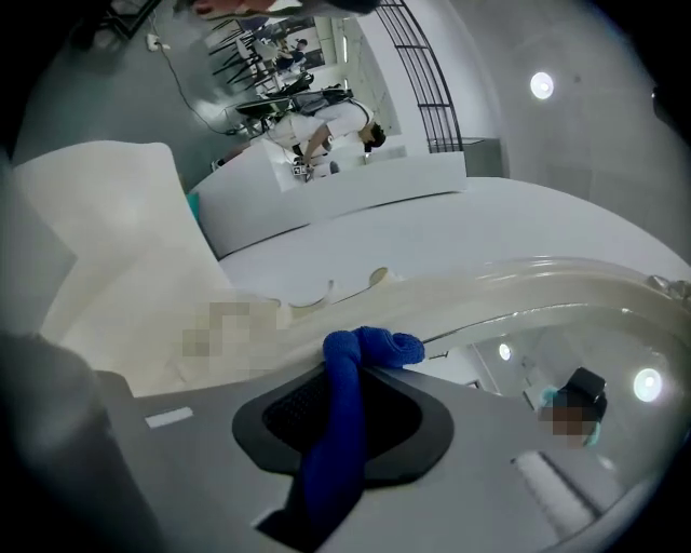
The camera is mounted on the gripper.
**Question:** When you look at this picture and think about how far things are from the camera, which would you say is nearer, the cloth located at x=352, y=374 or the surface at x=234, y=251?
**Answer:** cloth located at x=352, y=374

**Question:** Need the closer of the surface at x=323, y=372 and the surface at x=294, y=177 to the camera.
**Answer:** surface at x=323, y=372

**Question:** Verify: the surface at x=362, y=177 has smaller depth from the camera than the surface at x=414, y=392. True or false?
**Answer:** false

**Question:** how far the cloth located at x=352, y=374 from the surface at x=362, y=177
(in meters) Just the number.
**Answer:** 1.005

**Question:** Give me the range from the camera to the surface at x=225, y=178. (in meters) Just the number.
**Answer:** 0.848

**Question:** How far off is the surface at x=294, y=229 from whoever took this picture? (in meters) Just the number.
**Answer:** 1.040

**Question:** I'd like to know the distance between the surface at x=294, y=177 and the surface at x=225, y=178. (in meters) Just the number.
**Answer:** 0.501

